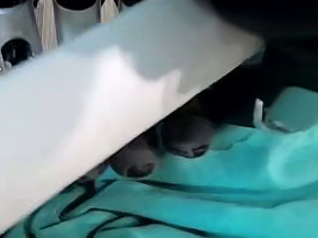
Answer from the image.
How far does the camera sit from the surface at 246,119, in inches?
Approx. 4.3in
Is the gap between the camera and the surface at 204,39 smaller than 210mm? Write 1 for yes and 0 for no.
1
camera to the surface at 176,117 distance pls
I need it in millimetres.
Approx. 103mm
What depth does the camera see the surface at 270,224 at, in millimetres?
Approx. 125mm
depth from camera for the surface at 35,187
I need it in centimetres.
Approx. 6.6cm
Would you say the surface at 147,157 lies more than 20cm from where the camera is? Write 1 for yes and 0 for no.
0
